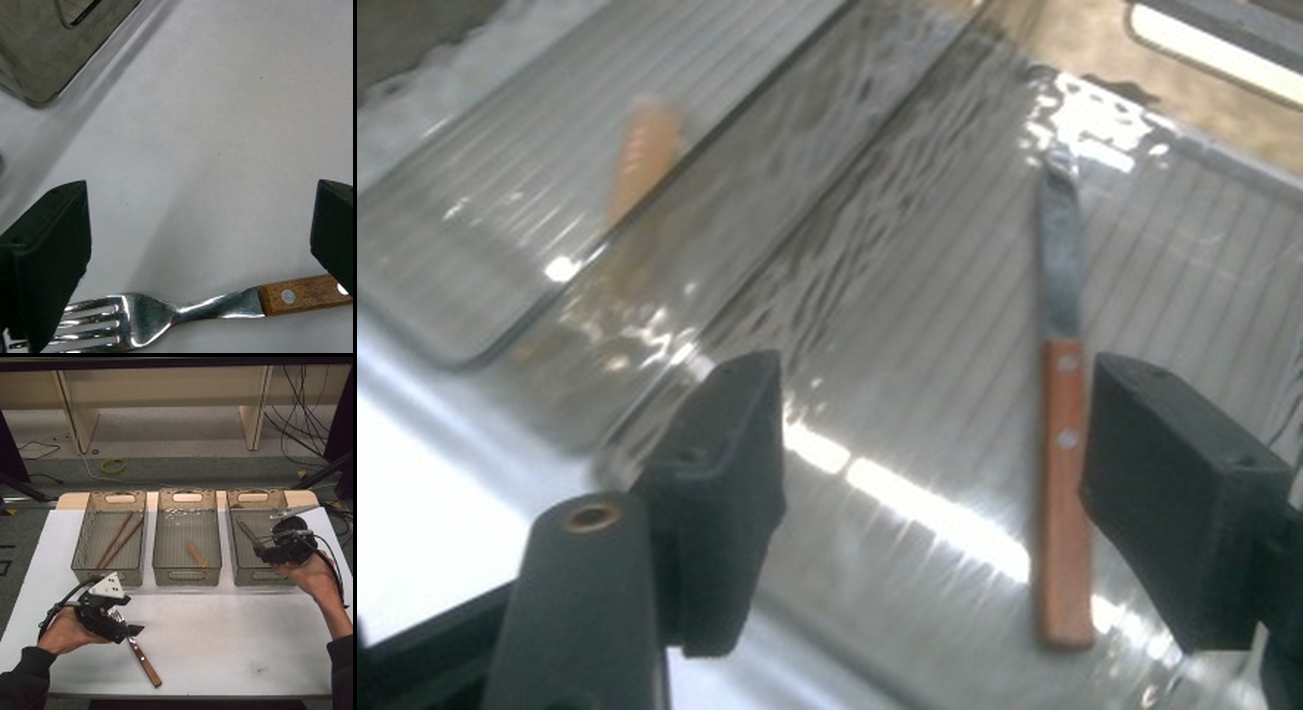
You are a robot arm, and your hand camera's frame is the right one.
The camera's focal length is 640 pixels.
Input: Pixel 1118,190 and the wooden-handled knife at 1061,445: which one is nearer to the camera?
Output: The wooden-handled knife at 1061,445
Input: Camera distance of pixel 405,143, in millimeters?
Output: 272 millimeters
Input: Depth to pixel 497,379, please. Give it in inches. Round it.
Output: 6 inches
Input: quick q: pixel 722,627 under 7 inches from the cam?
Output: Yes
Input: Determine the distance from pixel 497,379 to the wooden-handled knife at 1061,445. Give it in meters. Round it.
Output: 0.16 meters
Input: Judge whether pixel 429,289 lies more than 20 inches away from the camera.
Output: No
